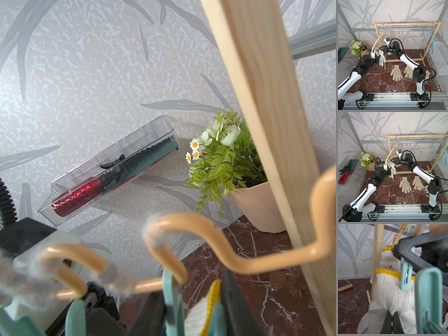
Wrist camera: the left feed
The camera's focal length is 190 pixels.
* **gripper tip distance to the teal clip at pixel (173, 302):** 23 millimetres.
